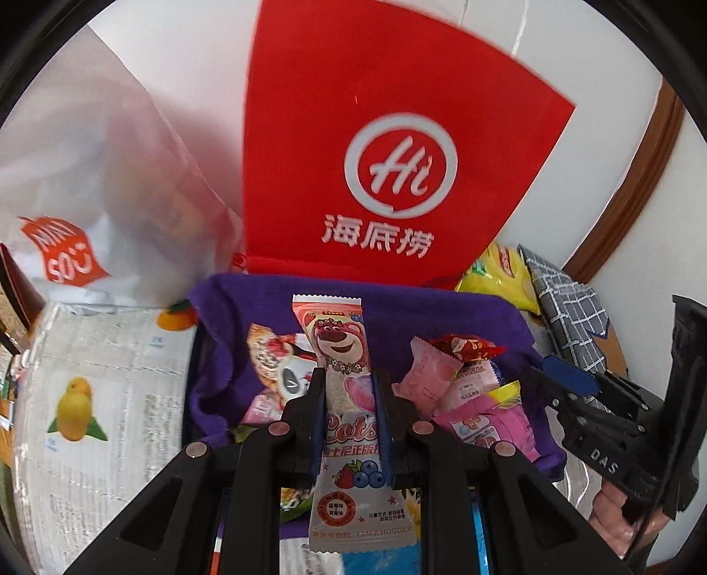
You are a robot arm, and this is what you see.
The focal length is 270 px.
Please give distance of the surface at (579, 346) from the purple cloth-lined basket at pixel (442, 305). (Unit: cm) 23.3 centimeters.
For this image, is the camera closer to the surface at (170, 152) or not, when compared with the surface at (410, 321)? Yes.
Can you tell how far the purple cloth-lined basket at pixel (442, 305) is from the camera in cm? 28.5 centimeters.
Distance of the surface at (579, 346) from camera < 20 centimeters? No.
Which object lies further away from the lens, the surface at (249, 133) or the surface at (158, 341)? The surface at (158, 341).
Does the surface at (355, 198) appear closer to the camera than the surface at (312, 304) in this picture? No.
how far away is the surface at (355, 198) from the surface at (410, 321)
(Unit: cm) 14.5 centimeters.
